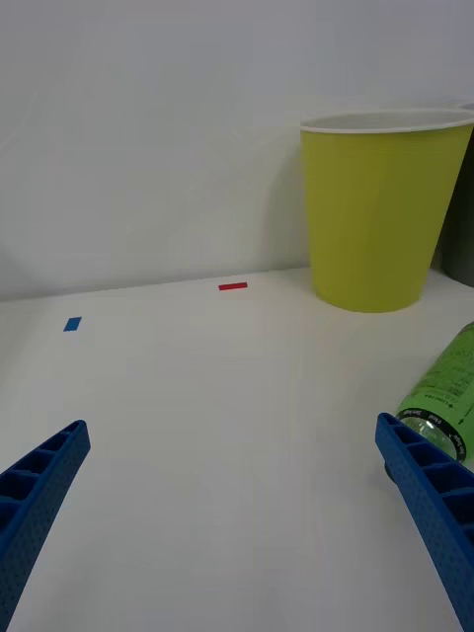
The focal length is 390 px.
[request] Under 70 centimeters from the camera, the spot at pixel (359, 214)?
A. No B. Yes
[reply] B
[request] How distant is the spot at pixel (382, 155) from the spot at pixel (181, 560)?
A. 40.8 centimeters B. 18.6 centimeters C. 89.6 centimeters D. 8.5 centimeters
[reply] A
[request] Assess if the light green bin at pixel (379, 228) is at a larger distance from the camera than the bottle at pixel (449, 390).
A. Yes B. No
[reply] A
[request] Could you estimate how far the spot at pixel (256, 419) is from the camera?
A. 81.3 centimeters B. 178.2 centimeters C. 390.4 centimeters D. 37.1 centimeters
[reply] D
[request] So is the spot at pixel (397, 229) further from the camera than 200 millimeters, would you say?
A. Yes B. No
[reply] A
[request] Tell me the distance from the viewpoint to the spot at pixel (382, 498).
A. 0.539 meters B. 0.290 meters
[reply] B
